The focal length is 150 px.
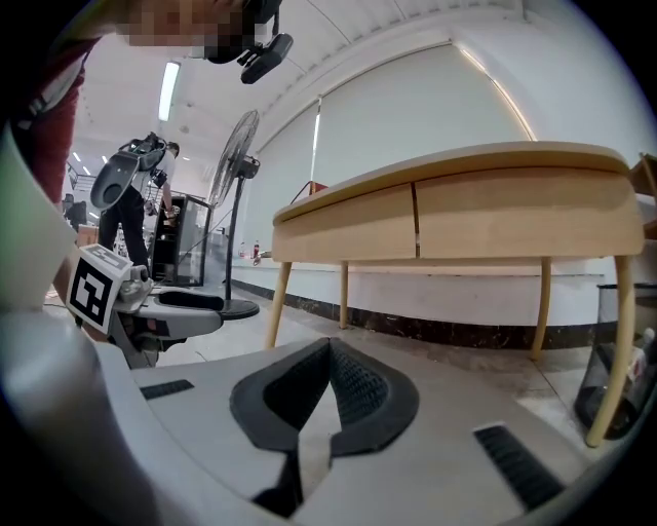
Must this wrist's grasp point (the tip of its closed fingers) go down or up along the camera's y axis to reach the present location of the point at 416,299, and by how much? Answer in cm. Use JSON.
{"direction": "down", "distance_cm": 10.5}

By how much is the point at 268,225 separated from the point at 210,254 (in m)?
1.242

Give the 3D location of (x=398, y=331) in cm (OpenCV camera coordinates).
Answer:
(31.6, 31.9, 67.1)

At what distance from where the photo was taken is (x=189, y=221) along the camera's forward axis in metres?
1.451

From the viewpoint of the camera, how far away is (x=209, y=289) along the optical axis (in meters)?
1.665

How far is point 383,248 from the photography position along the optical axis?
0.799 ft

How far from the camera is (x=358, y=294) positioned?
0.819 metres

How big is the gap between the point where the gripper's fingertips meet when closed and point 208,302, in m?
0.205

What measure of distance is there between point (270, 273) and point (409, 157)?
149.2 centimetres

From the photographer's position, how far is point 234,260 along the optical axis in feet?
7.106

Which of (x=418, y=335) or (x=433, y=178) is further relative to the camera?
(x=418, y=335)

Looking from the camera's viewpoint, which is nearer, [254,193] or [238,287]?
[238,287]

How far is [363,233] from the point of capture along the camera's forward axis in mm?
265

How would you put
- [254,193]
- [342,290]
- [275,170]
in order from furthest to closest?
[254,193] > [275,170] > [342,290]

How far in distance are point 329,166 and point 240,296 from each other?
154.3 centimetres

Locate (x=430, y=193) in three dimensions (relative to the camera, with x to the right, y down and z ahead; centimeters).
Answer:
(14.5, -10.4, 19.5)

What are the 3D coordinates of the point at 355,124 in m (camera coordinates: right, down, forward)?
(0.216, -1.276, 1.137)

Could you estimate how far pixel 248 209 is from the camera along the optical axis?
7.952 feet

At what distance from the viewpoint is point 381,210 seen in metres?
0.245

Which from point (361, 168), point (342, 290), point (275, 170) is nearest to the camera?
point (342, 290)

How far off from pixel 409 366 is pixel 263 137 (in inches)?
140.97

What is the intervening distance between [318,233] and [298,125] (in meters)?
2.405

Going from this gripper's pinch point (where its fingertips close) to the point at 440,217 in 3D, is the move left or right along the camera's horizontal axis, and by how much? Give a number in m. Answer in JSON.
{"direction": "right", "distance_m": 0.160}

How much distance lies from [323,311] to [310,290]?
18.0 cm

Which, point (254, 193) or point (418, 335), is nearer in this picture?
point (418, 335)

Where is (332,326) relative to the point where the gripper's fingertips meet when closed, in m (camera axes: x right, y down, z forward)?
(0.007, 0.288, 0.712)

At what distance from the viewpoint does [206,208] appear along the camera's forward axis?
1621 mm
